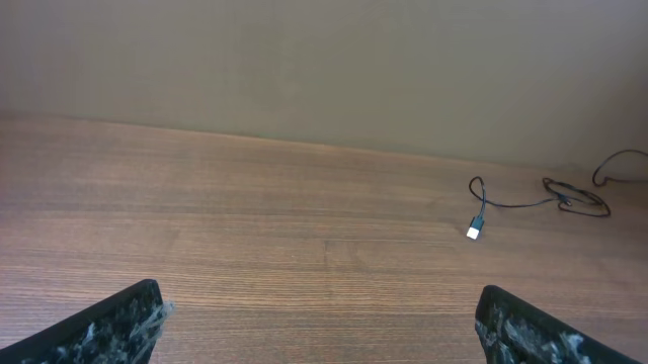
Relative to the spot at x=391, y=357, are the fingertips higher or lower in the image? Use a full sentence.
The fingertips are higher in the image.
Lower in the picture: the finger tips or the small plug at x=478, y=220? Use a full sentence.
The finger tips are lower in the picture.
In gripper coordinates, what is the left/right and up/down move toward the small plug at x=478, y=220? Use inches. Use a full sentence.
The in-plane displacement from the gripper axis to the small plug at x=478, y=220 amounts to 8.4 in to the right and 6.9 in down.
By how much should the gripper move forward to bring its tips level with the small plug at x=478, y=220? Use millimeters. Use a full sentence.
Measured along the approach axis, the fingertips are short of the small plug at x=478, y=220 by 316 mm.
